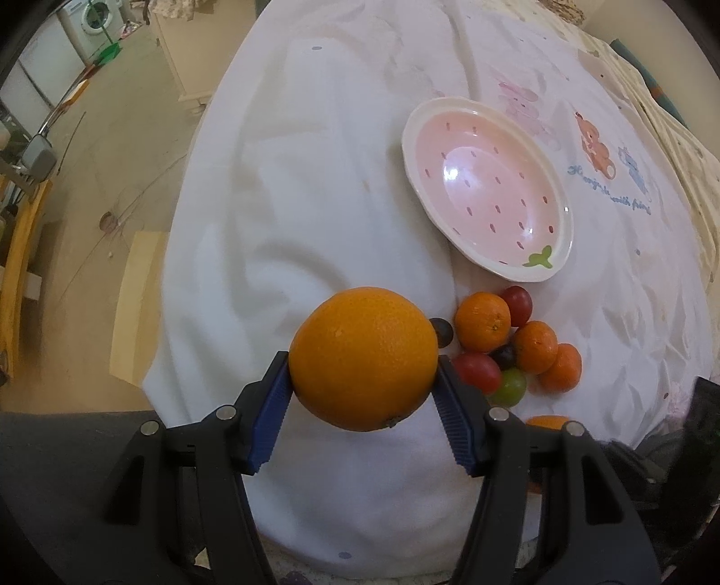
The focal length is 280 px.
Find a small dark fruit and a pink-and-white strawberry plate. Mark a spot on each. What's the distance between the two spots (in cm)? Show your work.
Small dark fruit: at (443, 330), depth ≈ 18.6 cm
Pink-and-white strawberry plate: at (488, 187), depth ≈ 24.0 cm
Offset in the image plane ≈ 14.5 cm
Depth offset = 24.0 − 18.6 = 5.4 cm
Distance = √(offset in the image plane² + depth offset²) = √(14.5² + 5.4²) = 15.5 cm
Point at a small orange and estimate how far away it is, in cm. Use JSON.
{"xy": [483, 313], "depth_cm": 18.0}
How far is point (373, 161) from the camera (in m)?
0.200
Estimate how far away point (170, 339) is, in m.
0.163
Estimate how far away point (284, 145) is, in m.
0.184
